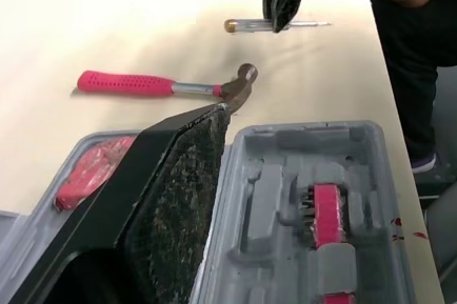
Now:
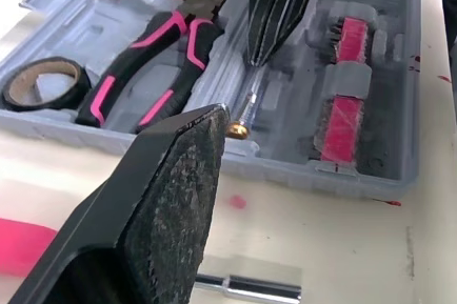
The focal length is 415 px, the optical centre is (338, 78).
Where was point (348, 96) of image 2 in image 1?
[336, 293]
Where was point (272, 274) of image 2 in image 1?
out of view
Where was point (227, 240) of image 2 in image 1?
out of view
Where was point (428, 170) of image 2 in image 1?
out of view
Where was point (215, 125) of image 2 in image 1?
on the gripper
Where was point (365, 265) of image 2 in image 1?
out of view
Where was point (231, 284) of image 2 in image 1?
out of view
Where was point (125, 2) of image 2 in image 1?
hidden
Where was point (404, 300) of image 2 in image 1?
out of view
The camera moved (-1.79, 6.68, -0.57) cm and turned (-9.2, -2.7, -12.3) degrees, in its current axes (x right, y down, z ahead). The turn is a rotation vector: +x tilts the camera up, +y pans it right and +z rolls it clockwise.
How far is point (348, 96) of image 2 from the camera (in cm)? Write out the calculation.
Same point in image 1: (336, 293)
Lens distortion: small
Corrected for the turn = (336, 293) rotated by (9.2, 2.7, 12.3) degrees = (319, 212)
Parallax in y = 212 - 96 = 116 px
Pixels from centre = 212 - 78 = 134 px
Depth = (focal length * move down - pixels from centre * move ahead) / parallax = (415 * 6.68 - 134 * (-0.57)) / 116 = (2772.2 - (-76.38)) / 116 = 2848.58 / 116 = 24.6 cm
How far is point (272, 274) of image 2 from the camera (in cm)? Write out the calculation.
Same point in image 1: out of view, so can't triangulate
Estimated depth ~ 18.6 cm
